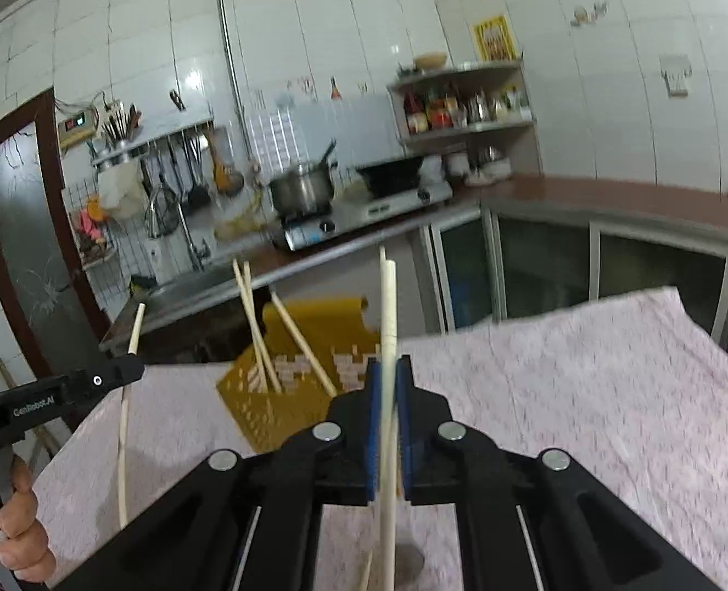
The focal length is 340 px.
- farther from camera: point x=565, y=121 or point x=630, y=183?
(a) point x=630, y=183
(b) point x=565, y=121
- (b) point x=565, y=121
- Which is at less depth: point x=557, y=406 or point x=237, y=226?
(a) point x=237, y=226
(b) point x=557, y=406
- (b) point x=557, y=406
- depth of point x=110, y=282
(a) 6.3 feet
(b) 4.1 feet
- (b) 4.1 feet
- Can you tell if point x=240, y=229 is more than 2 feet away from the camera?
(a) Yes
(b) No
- (a) Yes
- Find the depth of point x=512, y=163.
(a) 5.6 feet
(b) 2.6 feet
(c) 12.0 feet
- (a) 5.6 feet
